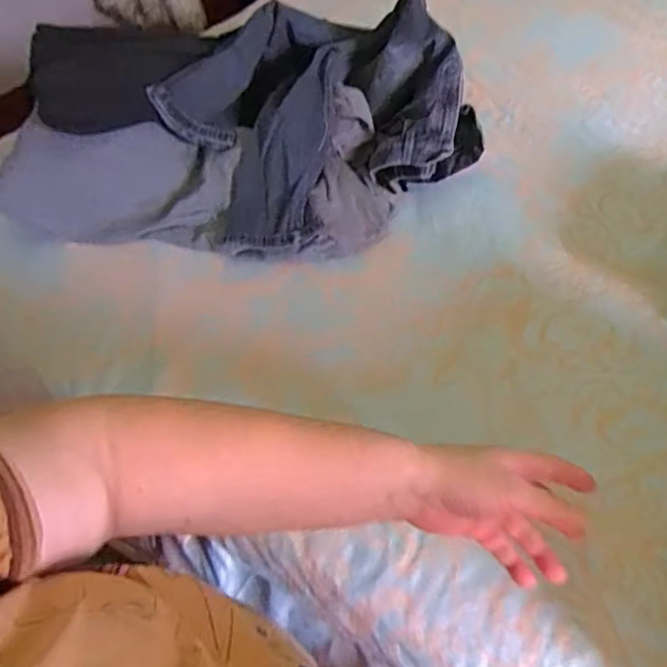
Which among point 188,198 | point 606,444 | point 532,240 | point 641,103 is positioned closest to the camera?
point 606,444

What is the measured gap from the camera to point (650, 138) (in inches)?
36.43

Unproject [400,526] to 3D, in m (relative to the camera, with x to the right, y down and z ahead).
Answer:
(0.069, 0.189, 0.587)

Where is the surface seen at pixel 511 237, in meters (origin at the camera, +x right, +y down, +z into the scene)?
(0.260, -0.141, 0.803)

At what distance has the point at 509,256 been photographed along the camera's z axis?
0.781m

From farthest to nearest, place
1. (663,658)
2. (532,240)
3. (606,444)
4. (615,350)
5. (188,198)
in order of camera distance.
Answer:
1. (188,198)
2. (532,240)
3. (615,350)
4. (606,444)
5. (663,658)

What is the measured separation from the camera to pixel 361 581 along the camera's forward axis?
0.577 meters

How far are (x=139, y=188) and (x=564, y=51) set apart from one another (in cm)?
89.4

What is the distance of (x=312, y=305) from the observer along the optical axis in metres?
0.775

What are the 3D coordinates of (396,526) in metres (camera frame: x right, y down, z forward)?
(0.066, 0.189, 0.589)

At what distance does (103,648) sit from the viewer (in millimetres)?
298

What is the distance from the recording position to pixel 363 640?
0.627m

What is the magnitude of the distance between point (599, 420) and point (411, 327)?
0.818 feet

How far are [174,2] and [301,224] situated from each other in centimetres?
202.1

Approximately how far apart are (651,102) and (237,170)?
0.760 meters

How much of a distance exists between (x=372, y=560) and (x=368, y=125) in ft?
2.065

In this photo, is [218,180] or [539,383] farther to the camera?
[218,180]

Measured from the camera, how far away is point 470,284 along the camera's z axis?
764 mm

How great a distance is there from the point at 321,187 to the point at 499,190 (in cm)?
27.7

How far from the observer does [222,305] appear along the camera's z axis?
81.7 centimetres

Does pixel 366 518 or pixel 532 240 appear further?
pixel 532 240

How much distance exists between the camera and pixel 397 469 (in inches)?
16.25

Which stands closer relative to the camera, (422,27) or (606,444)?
(606,444)
